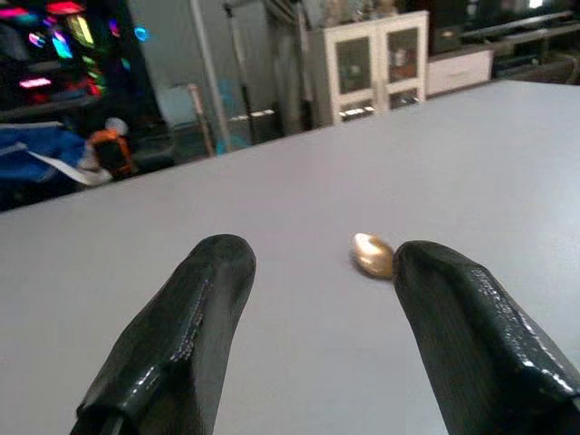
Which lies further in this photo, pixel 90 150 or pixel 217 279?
pixel 90 150

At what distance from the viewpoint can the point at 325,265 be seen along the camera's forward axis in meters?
0.377

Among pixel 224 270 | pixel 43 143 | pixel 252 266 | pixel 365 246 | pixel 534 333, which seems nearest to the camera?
pixel 534 333

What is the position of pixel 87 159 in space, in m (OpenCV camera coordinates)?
(-0.473, -0.135, 0.843)

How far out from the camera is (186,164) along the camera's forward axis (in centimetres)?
80.9

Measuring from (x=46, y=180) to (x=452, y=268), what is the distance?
888 mm

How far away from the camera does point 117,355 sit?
0.060 metres

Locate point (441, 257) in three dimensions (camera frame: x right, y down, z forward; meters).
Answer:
(0.033, 0.009, 0.083)

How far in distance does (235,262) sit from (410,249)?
46 mm

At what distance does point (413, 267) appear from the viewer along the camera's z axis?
94mm

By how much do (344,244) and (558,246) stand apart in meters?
0.201

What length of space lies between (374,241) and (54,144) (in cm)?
79.0

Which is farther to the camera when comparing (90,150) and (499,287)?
(90,150)

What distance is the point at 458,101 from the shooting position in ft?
2.972

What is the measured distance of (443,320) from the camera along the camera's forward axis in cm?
7.6

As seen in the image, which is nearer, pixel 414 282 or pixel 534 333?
pixel 534 333

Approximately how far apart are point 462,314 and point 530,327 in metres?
0.011

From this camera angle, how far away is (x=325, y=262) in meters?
0.382

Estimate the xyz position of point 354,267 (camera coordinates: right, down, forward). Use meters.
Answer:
(0.061, 0.049, 0.367)

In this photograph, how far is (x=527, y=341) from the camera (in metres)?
0.060

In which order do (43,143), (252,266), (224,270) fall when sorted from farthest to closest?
(43,143) > (252,266) > (224,270)

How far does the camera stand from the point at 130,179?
76.5 centimetres

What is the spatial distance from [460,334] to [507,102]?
0.954 meters
